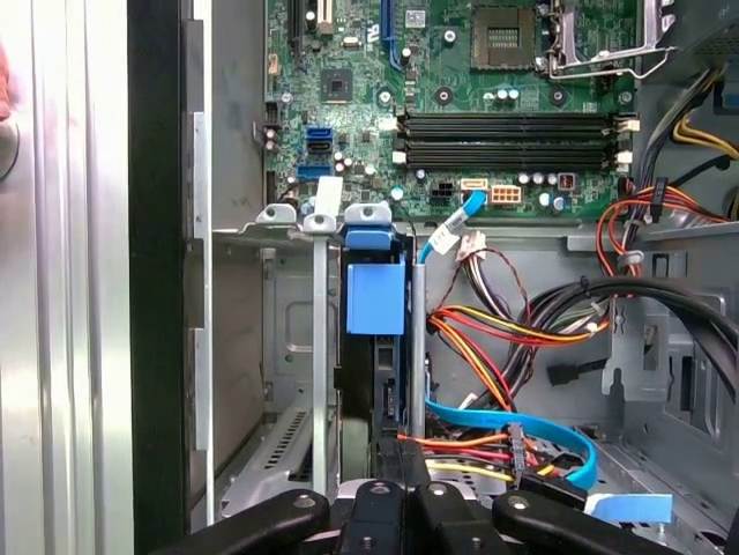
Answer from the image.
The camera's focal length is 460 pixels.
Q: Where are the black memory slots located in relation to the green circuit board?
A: The black memory slots are on the green circuit board.
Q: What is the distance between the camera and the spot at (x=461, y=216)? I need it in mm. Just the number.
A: 261
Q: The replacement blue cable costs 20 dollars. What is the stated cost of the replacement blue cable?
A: 20 dollars
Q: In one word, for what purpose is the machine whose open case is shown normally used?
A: Computing
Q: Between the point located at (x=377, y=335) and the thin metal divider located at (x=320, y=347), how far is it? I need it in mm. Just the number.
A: 22
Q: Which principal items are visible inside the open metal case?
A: Green circuit board, memory slots, coloured cables, blue plastic piece
